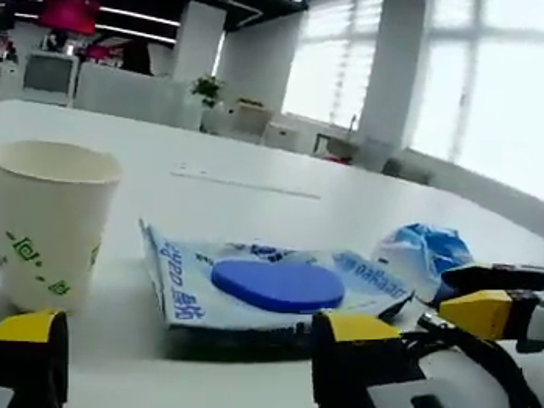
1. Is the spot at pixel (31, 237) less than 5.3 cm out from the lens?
no
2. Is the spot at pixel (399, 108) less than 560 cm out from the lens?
yes
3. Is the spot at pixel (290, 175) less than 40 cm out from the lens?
no
